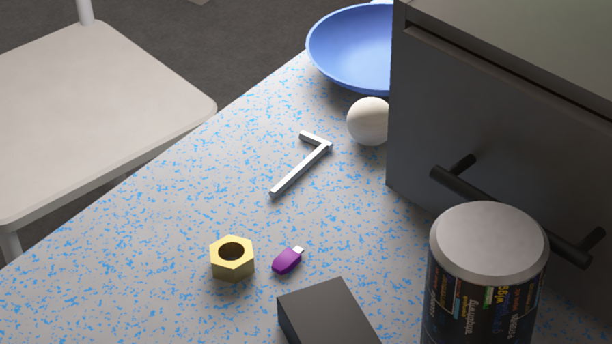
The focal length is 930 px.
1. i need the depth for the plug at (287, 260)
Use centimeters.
I'd estimate 70.7 cm.
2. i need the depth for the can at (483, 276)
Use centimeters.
I'd estimate 55.3 cm.
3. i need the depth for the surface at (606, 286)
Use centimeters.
I'd estimate 62.7 cm.
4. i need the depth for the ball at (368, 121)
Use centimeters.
I'd estimate 79.1 cm.
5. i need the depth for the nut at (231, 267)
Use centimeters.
I'd estimate 68.9 cm.
